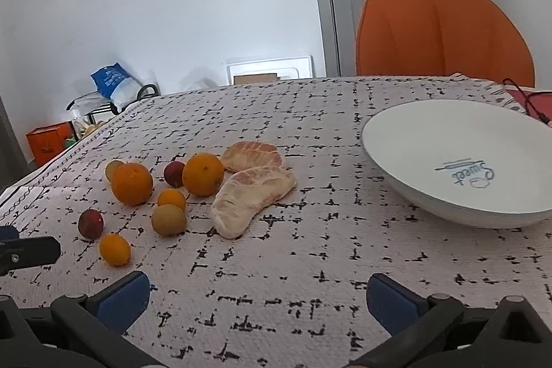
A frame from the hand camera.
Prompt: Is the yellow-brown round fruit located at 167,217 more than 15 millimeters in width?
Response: Yes.

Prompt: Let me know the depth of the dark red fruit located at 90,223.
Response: Approximately 278 millimeters.

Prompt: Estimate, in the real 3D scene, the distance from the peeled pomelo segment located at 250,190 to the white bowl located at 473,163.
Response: Approximately 209 millimeters.

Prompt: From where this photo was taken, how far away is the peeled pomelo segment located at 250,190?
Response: Approximately 285 millimeters.

